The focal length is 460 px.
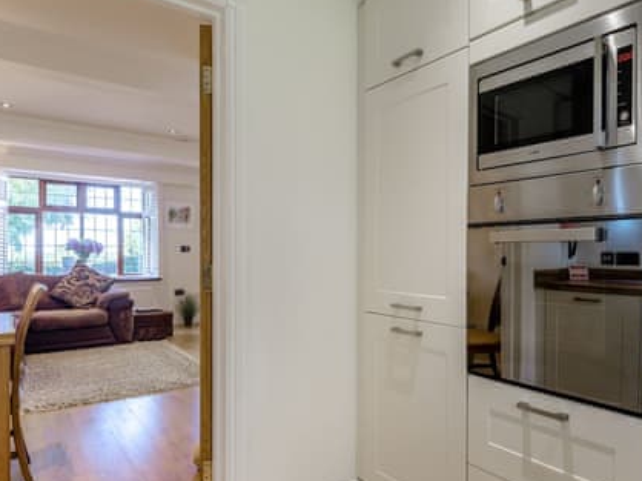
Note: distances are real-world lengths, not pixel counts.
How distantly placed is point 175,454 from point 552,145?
8.83 ft

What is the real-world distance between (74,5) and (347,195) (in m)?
1.87

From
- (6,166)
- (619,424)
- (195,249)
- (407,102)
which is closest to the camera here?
(619,424)

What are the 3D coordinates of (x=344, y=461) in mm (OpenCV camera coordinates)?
(113, 1014, 2019)

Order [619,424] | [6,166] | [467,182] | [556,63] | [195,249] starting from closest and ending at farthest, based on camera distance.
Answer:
[619,424]
[556,63]
[467,182]
[6,166]
[195,249]

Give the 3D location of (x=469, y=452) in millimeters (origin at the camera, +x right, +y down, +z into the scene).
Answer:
(519, 743, 1490)

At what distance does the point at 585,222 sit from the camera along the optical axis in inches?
46.7

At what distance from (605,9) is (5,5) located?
3044 millimetres

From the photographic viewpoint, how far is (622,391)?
1.09 meters

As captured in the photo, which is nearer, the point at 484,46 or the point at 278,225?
the point at 484,46

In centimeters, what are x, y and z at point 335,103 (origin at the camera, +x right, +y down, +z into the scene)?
(8, -59, 208)

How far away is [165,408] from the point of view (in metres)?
3.70

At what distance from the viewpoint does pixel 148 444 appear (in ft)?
9.78

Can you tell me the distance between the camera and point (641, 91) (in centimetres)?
111

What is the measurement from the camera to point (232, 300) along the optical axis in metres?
1.77

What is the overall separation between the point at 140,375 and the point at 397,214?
377 centimetres

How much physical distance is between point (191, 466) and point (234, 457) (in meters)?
1.12

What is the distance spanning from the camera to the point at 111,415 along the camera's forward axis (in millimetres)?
3581

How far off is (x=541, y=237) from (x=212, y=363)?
1.30 m

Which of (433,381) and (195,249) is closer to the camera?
(433,381)

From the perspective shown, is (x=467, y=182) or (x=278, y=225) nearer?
(x=467, y=182)

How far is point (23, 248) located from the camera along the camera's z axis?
7238 millimetres

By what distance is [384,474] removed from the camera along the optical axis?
1.87 metres
